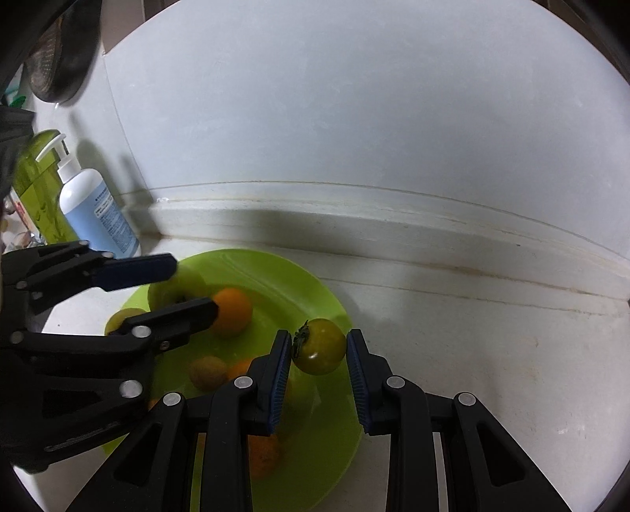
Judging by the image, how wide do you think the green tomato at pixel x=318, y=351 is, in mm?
Somewhere near 28 mm.
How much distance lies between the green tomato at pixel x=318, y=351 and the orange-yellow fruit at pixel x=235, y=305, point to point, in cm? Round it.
About 8 cm apart.
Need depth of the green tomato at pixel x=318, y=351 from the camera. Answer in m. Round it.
Close to 0.11 m.
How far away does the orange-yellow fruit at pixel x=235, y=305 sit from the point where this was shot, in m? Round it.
About 0.16 m.
